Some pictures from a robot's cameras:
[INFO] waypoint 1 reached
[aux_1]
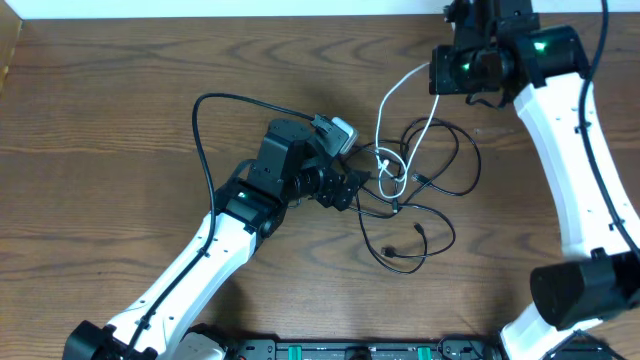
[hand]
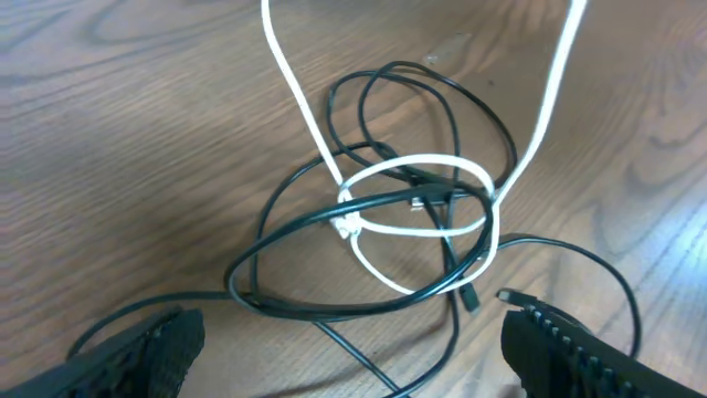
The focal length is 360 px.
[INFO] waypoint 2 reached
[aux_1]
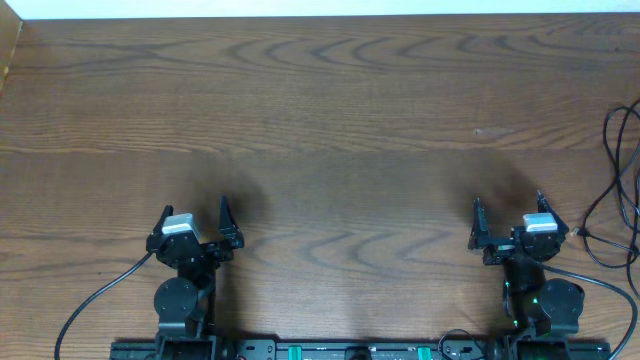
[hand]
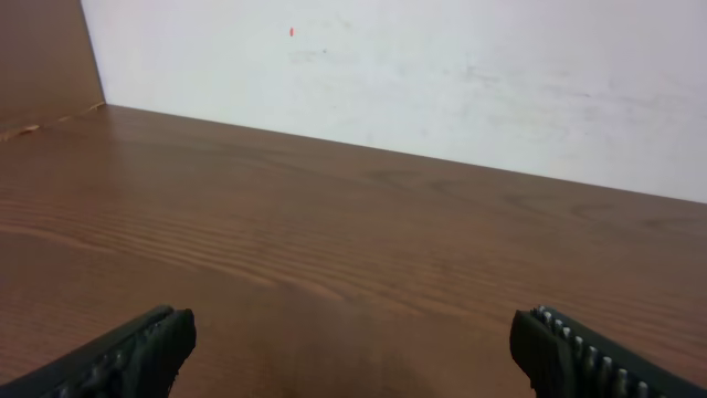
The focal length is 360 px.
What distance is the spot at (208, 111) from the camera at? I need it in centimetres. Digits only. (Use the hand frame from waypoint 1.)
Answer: 31.3
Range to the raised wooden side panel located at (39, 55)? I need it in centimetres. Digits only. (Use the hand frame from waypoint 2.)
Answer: 52.8
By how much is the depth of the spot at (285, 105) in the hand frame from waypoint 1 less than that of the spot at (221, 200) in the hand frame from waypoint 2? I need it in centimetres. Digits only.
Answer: 10.6
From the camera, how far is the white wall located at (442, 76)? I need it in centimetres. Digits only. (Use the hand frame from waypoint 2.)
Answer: 55.0
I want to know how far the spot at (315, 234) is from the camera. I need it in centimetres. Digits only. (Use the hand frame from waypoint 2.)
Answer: 40.0
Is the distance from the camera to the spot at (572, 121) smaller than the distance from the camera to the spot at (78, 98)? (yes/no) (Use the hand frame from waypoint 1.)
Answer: No
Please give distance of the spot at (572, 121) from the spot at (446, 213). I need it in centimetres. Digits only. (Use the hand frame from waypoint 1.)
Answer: 20.1
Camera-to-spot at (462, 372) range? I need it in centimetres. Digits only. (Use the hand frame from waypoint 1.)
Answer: 25.8
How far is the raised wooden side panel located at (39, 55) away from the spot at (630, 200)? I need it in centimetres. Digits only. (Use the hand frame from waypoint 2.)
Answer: 93.3
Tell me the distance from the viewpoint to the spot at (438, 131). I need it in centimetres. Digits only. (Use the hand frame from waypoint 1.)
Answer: 34.9
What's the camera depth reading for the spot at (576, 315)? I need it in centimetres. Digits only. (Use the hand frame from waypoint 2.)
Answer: 33.8
